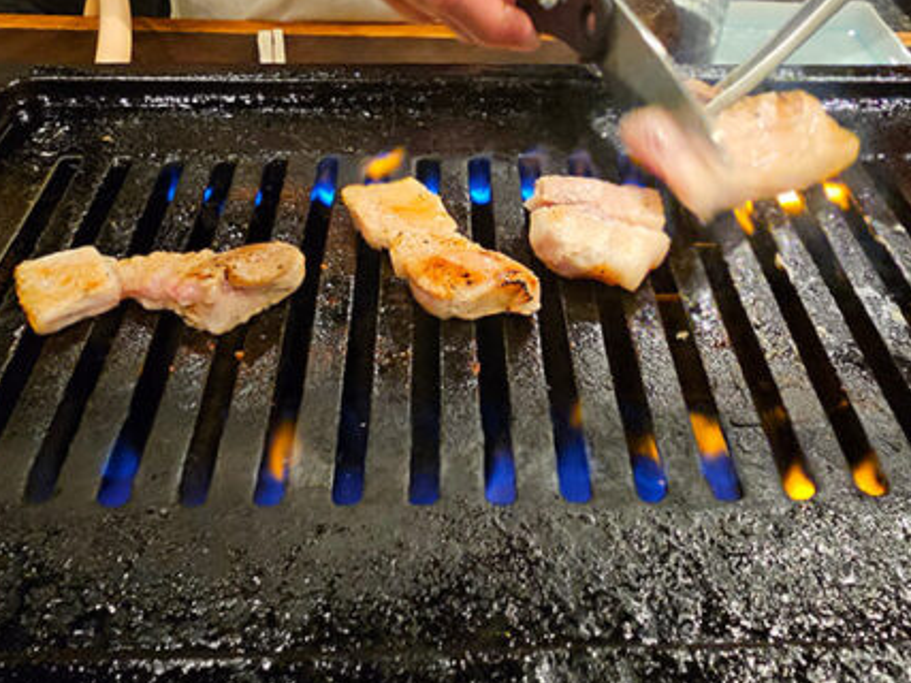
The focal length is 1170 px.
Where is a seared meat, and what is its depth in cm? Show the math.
Location: (161, 282)
Opposite edges: (16, 289), (301, 276)
Span in pixels = √((301 - 16)² + (289 - 276)²) = 285 px
True span ≈ 8.8 cm
Distance from the camera = focal length × true span / span in pixels = 1170 × 8.8 / 285 = 36.1 cm
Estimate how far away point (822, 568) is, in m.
0.288
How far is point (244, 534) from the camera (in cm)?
29.4
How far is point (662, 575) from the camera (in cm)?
28.6
